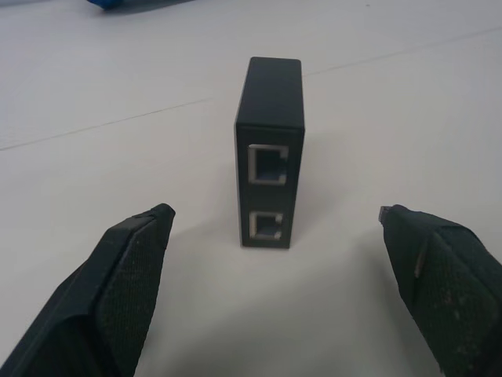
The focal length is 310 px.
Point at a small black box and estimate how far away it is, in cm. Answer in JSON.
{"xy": [270, 103], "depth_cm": 9.2}
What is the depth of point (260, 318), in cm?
10.0
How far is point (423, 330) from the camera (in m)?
0.074
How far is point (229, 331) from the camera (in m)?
0.096
